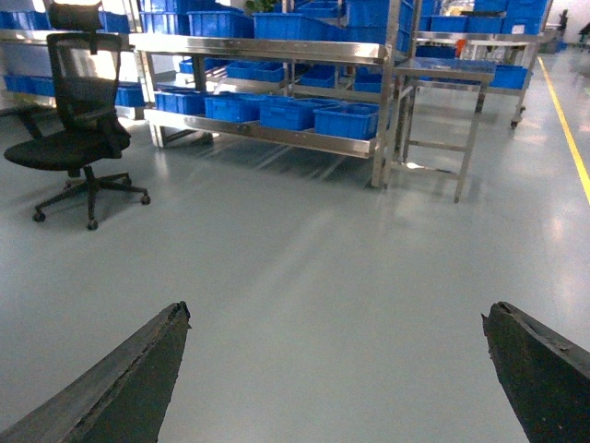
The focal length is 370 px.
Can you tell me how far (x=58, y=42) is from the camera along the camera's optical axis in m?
2.129

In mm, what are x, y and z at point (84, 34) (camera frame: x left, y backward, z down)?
(1221, -2082, -1105)

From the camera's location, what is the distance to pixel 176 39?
2522 millimetres

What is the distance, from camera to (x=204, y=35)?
243.6 centimetres

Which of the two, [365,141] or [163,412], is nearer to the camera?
[163,412]

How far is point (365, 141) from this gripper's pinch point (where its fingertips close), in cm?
227.7

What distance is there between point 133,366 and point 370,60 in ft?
7.279

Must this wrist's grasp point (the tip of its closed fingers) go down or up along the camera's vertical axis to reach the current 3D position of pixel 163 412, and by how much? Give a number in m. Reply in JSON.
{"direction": "down", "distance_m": 0.021}

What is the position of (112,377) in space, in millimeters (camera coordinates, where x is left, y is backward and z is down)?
(36, -71, 28)

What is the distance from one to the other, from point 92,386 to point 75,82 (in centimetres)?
260.2

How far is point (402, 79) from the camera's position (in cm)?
218.4

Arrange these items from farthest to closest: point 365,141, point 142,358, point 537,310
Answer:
point 365,141, point 537,310, point 142,358

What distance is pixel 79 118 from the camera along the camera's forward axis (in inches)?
72.54

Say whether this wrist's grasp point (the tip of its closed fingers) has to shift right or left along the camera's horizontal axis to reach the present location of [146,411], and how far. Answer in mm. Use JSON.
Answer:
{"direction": "left", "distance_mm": 42}

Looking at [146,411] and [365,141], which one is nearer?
[146,411]

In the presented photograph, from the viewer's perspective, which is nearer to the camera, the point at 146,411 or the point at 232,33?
the point at 146,411

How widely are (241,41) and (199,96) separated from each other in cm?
63.1

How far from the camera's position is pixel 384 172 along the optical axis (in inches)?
98.13

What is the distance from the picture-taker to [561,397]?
75 millimetres

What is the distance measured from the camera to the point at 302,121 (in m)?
2.517

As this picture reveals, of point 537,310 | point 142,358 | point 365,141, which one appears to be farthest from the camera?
point 365,141

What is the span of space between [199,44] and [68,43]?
762 millimetres

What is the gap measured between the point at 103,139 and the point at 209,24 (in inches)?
40.39

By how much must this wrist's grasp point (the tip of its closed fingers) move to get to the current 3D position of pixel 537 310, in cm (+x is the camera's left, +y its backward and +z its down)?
(-96.7, -141.5, 30.8)

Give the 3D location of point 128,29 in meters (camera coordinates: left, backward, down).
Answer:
(1.308, -2.801, -1.530)

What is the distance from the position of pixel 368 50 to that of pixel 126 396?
2230 millimetres

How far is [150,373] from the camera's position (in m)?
0.079
